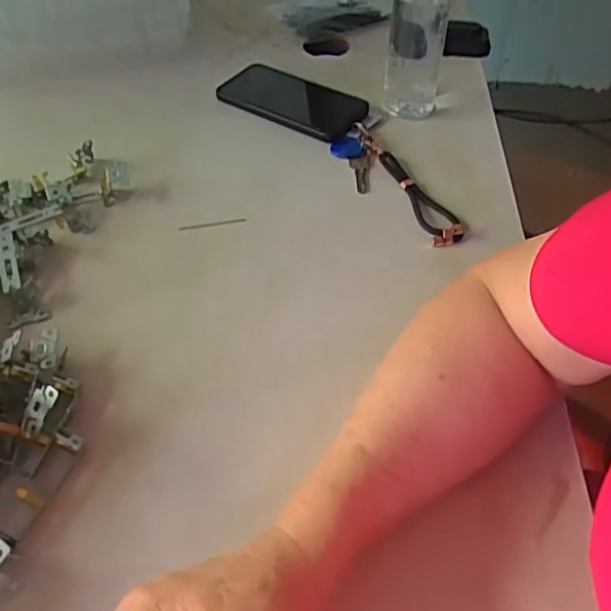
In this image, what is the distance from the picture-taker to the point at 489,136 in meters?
0.648

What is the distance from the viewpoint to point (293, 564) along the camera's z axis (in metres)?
0.285

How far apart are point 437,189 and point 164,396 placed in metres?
0.326

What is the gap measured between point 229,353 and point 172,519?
13.3 cm

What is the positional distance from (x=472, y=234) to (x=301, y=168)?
0.612 feet

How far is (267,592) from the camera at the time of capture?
0.271 m

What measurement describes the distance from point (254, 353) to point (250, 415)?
55mm

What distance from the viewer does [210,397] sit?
43.3cm

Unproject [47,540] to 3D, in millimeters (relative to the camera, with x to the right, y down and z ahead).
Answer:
(-157, 143, 362)

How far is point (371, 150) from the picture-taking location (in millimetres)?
613

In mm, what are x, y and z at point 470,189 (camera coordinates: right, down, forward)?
(162, -114, 585)

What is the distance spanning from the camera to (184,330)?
474 millimetres

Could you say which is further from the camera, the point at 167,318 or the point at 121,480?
the point at 167,318

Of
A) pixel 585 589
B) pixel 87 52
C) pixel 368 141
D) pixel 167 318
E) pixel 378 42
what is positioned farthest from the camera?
pixel 378 42

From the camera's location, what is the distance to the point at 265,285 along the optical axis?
51.6 centimetres

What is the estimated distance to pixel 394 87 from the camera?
66.0 cm

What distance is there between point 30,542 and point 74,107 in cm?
53.6

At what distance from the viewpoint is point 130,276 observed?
1.653ft

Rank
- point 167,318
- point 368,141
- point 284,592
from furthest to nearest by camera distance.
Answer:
point 368,141 > point 167,318 > point 284,592

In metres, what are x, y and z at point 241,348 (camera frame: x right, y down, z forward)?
(-0.050, 0.033, 0.465)

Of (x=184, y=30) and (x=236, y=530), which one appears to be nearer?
(x=236, y=530)

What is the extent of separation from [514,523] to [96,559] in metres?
0.254

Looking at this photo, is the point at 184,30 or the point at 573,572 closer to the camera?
the point at 573,572
